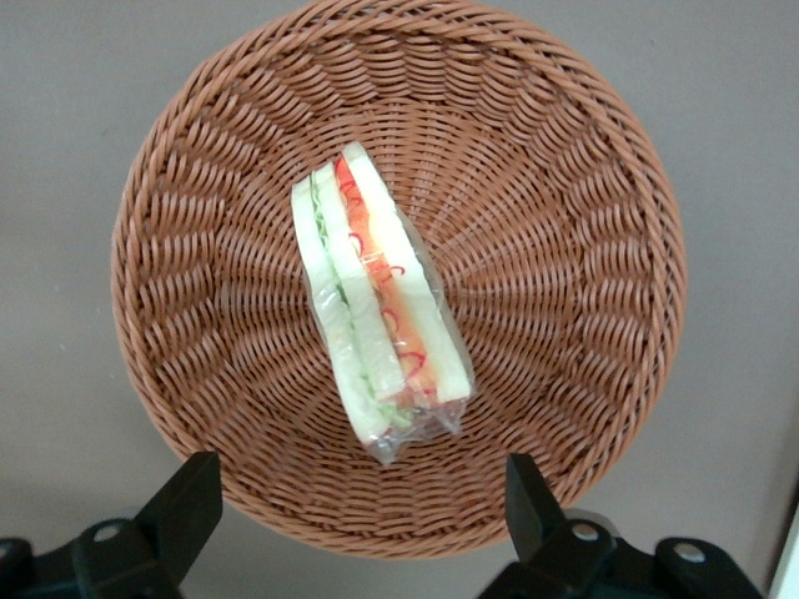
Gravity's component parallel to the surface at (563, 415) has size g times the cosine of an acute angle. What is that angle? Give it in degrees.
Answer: 28°.
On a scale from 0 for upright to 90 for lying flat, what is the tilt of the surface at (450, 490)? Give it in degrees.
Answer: 34°.
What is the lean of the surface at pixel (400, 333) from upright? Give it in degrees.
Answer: 52°.
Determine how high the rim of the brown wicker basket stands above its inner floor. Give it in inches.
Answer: 1.8 inches.
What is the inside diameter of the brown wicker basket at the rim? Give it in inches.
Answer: 10.8 inches.
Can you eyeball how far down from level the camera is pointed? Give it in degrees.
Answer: 80°.
